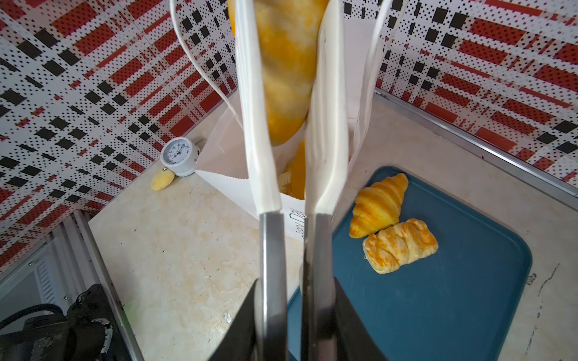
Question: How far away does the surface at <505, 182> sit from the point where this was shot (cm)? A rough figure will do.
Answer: 38

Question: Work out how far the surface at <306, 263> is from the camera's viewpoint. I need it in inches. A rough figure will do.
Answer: 3

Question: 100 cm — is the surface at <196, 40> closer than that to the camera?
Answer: yes

